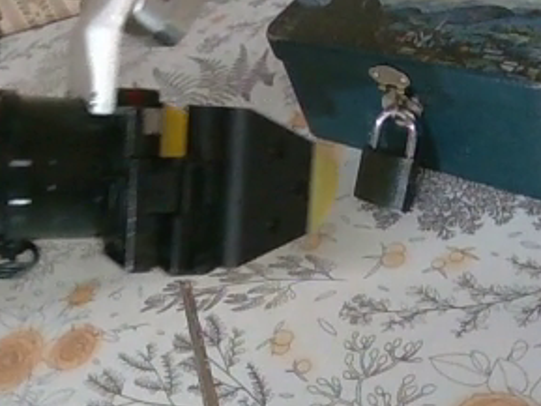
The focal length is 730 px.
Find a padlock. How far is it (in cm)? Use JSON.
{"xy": [386, 180], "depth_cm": 37.0}
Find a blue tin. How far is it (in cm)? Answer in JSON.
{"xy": [528, 27], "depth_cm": 32.2}
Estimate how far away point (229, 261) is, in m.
0.28
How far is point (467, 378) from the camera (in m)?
0.30
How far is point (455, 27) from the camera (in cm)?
34.1
